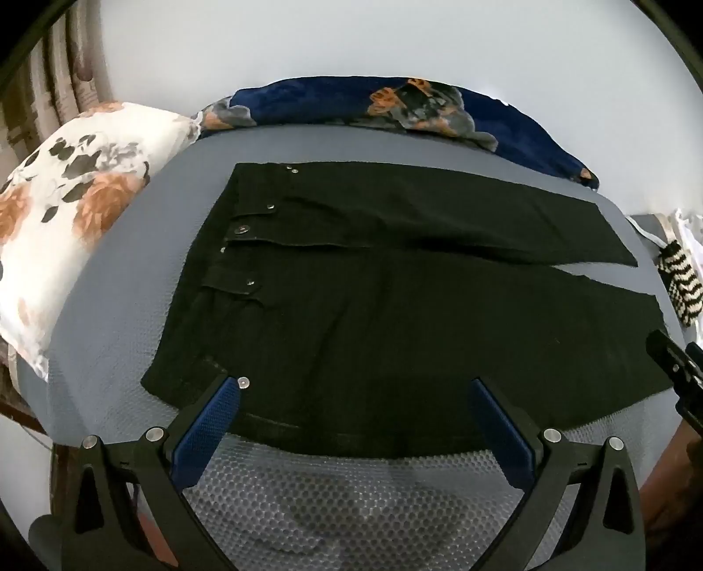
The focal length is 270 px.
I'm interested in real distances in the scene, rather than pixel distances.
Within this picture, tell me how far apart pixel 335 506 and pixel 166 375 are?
0.192 metres

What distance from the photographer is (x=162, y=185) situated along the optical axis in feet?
1.257

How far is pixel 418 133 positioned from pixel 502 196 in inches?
9.51

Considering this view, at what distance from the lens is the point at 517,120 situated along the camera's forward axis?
42.8cm

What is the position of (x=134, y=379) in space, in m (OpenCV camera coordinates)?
(-0.225, 0.085, 0.202)

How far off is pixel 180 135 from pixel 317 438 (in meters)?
0.637

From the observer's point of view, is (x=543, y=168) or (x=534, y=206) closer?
(x=534, y=206)

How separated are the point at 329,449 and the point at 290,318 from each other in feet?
0.408

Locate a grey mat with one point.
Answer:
(110, 307)

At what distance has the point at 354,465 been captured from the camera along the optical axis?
7.16 inches

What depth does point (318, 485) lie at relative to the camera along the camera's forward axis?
0.561 ft

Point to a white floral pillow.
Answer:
(66,219)

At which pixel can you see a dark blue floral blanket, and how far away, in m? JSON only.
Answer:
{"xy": [395, 105], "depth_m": 0.442}

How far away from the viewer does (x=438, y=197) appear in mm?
362

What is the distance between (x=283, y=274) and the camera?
0.914ft

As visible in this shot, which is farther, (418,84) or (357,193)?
(418,84)

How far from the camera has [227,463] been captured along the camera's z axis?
0.172 metres

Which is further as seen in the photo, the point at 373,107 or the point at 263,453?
the point at 373,107

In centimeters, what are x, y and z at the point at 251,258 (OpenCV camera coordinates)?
(-11.5, -4.3, 28.9)

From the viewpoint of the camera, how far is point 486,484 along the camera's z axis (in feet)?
0.555
